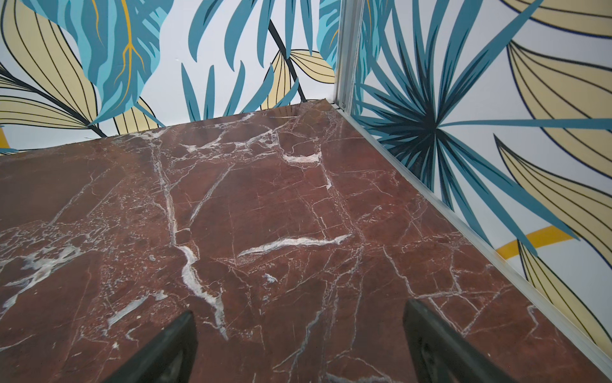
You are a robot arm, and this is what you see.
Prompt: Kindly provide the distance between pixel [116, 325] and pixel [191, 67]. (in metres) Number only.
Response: 0.413

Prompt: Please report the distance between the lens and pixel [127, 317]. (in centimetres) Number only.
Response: 19.8

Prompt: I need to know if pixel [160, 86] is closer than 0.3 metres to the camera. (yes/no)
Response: no

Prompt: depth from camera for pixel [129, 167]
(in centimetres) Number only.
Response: 35.0

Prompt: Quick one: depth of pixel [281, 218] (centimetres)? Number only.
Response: 27.4

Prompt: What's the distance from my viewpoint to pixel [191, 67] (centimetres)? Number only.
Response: 42.5

